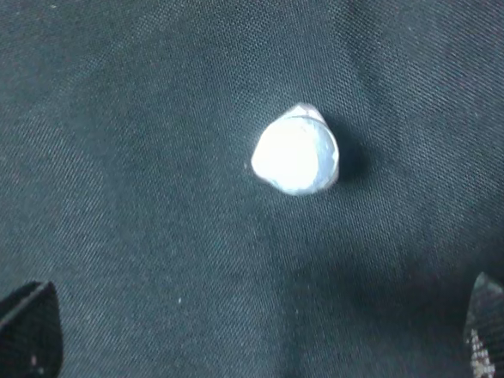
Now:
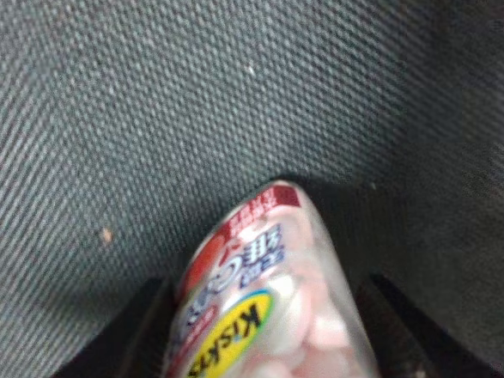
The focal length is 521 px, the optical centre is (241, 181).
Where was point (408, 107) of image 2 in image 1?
[374, 108]
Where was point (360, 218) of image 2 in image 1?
[359, 162]
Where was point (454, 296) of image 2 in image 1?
[412, 207]
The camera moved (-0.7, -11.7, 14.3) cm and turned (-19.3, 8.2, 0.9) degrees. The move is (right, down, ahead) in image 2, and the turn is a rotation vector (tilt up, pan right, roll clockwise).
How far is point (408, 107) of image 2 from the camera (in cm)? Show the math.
In image 1: (374, 108)
Lens distortion: small
Without the rotation = (374, 108) rotated by (19.3, -8.2, -0.9) degrees = (304, -85)
Shift in y = -85 - 107 = -192 px
Pixels from centre = -85 - 181 = -266 px
Depth = (focal length × move down - pixels from centre × move ahead) / shift = (521 × (-11.7) - (-266) × 14.3) / (-192) = (-6095.7 - (-3803.8)) / (-192) = -2291.9 / (-192) = 11.9 cm
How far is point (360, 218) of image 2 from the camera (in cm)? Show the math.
In image 1: (359, 162)
Lens distortion: small
Without the rotation = (359, 162) rotated by (19.3, -8.2, -0.9) degrees = (286, -22)
Shift in y = -22 - 218 = -240 px
Pixels from centre = -22 - 181 = -203 px
Depth = (focal length × move down - pixels from centre × move ahead) / shift = (521 × (-11.7) - (-203) × 14.3) / (-240) = (-6095.7 - (-2902.9)) / (-240) = -3192.8 / (-240) = 13.3 cm
